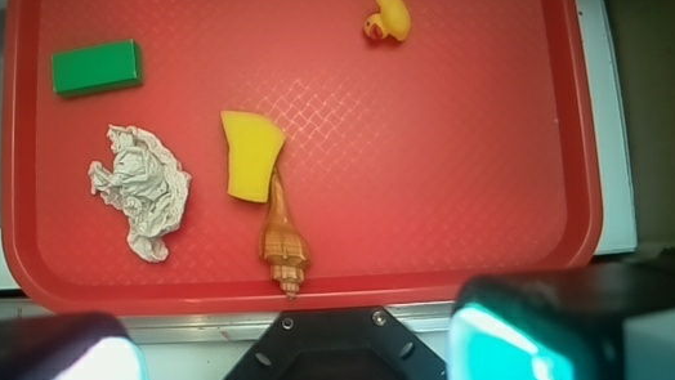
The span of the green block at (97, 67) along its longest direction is 6.6 cm.
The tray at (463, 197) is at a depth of 30.9 cm.
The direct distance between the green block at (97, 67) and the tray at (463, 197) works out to 28.3 cm.
